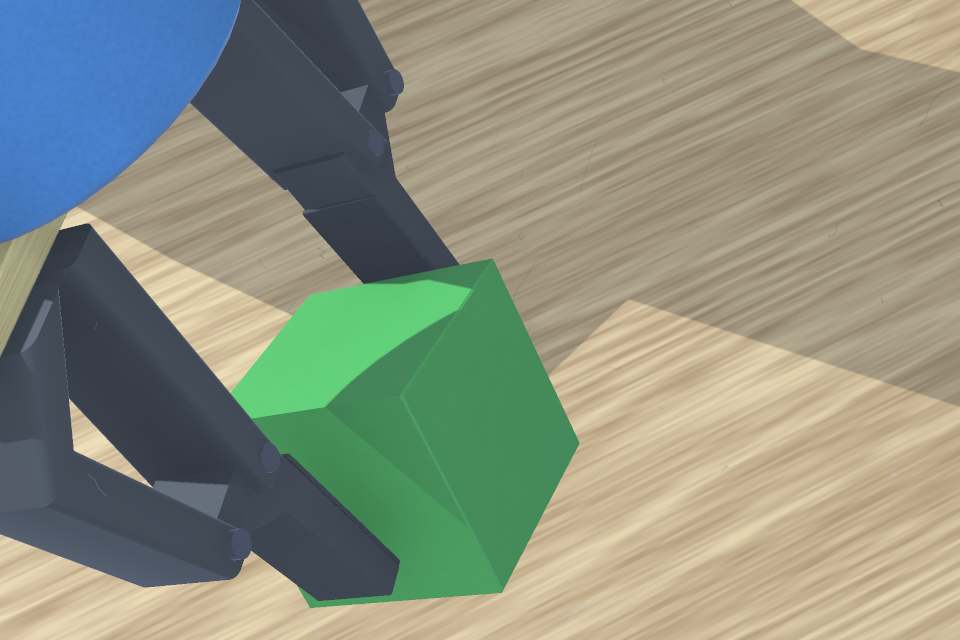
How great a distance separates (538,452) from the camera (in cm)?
30.4

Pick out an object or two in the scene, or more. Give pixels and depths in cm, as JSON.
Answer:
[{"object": "block", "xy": [420, 422], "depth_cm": 27.3}]

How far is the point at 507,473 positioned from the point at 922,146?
0.195m

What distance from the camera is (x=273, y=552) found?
0.903 feet

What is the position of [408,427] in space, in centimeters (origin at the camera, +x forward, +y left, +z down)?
(27.3, 1.2, 1.7)

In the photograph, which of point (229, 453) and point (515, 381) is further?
point (515, 381)

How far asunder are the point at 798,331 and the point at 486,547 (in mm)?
156

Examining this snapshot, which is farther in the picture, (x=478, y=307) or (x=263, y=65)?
(x=478, y=307)

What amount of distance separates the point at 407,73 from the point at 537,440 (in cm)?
17.4

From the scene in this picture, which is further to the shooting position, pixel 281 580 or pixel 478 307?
pixel 281 580

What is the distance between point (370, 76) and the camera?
0.976ft

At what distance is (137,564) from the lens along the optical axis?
0.796ft

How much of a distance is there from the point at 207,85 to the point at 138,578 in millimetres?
83

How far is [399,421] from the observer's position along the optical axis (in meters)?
0.273

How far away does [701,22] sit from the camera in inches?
17.98

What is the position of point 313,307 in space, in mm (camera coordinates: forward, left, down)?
(316, 31, -2)

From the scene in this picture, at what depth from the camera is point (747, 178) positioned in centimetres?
43.4

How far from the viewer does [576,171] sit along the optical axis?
436 millimetres
